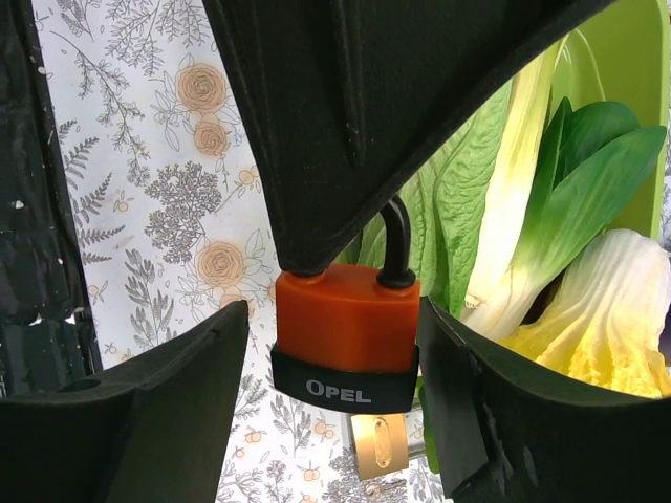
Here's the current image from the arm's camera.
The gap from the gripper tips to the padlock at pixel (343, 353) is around 1.3 inches.
